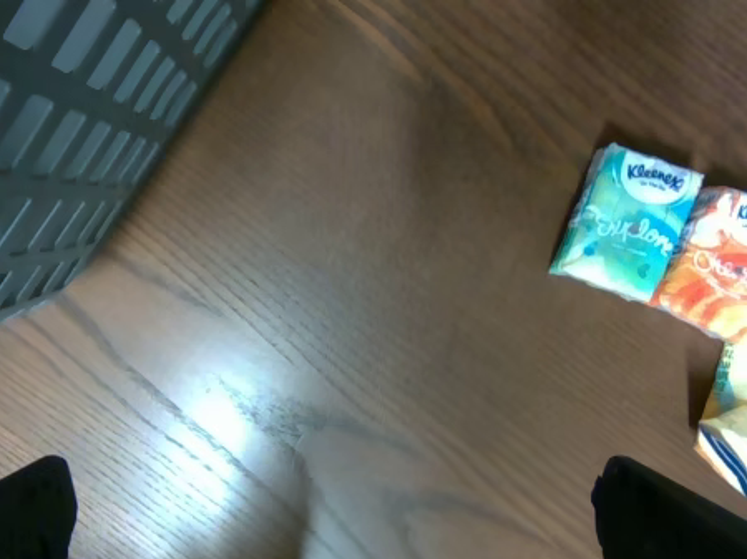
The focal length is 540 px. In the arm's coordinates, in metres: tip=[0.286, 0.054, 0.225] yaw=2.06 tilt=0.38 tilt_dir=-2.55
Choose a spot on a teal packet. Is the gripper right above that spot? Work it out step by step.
Teal packet: at (641, 191)
Going straight down, the gripper lands at: (342, 325)
Offset right in the picture: about 0.156 m
Offset up in the picture: about 0.079 m
Picture right, in the arm's axes = (cos(yaw), sin(yaw)) = (cos(2.06), sin(2.06)) = (-0.470, 0.883)
Picture up, in the arm's axes = (-sin(yaw), cos(yaw)) = (-0.883, -0.470)
Move = offset right * picture right + offset up * picture up = 0.156 * (-0.470, 0.883) + 0.079 * (-0.883, -0.470) = (-0.143, 0.101) m
Target = tip + move = (0.286, 0.054) + (-0.143, 0.101) = (0.143, 0.155) m
Distance to move = sqrt((-0.143)^2 + 0.101^2) = 0.175 m
Lined up (within 0.02 m)? 0.175 >= 0.02, so no
